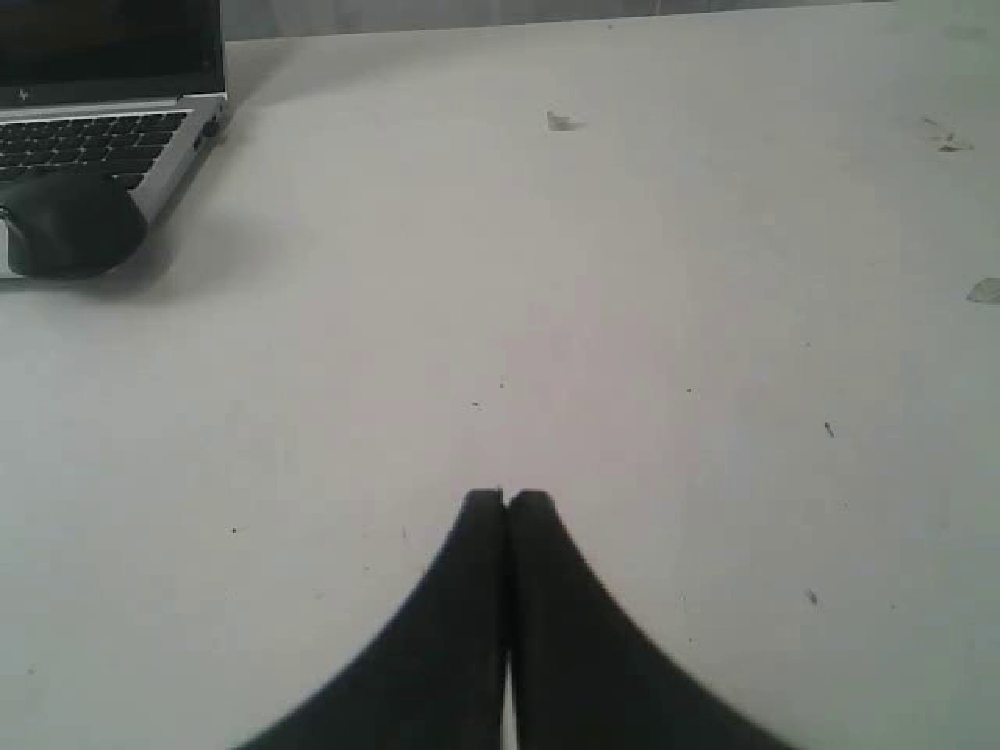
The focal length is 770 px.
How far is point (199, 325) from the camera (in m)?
0.373
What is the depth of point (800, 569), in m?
0.253
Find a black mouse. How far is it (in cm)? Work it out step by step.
Pixel: (74, 225)
Endpoints: (74, 174), (74, 277)
Size in the image = 277 − 174 = 103 px
Physical size ≈ 4.9 cm
Distance = focal length × physical size / size in the image = 770 × 4.9 / 103 = 36.6 cm
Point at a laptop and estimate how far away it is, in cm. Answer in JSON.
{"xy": [113, 85], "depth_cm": 53.3}
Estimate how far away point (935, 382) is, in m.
0.317
